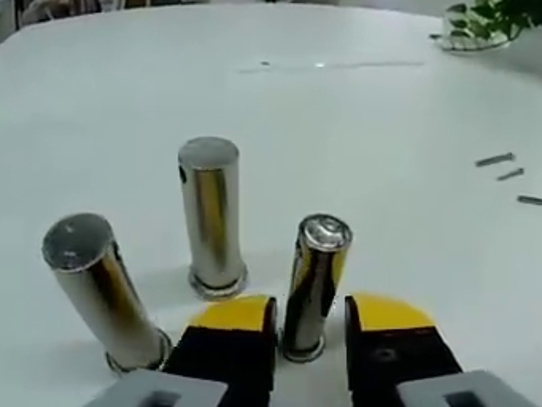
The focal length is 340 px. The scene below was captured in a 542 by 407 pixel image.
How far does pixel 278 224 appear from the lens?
0.174 meters

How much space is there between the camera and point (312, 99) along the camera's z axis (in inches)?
11.86

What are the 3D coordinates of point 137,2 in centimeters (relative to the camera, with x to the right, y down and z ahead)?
(-190.4, -261.2, 368.1)

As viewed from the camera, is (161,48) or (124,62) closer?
(124,62)

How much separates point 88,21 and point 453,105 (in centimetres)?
76.8

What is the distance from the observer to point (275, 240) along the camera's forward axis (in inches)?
6.51

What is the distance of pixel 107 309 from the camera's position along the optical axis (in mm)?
78

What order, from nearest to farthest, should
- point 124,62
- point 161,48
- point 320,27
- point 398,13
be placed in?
point 124,62 < point 161,48 < point 320,27 < point 398,13

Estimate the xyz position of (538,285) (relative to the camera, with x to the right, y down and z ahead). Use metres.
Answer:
(0.142, 0.052, 0.137)

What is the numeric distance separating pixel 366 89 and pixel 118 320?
330 millimetres

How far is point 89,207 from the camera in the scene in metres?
0.171

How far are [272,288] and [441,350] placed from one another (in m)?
0.080

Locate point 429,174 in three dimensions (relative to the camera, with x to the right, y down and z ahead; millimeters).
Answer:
(112, -18, 217)

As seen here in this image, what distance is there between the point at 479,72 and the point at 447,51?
0.122 meters

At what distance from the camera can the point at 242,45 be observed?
0.441 m

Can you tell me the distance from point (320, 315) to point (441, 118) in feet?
0.887

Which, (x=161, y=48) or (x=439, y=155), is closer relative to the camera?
(x=439, y=155)

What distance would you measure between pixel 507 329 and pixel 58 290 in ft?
0.674

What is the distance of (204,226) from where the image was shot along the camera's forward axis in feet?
0.369

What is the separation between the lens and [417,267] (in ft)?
0.501

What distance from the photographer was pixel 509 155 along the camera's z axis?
24.0cm

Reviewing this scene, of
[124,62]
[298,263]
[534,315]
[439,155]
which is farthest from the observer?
[124,62]
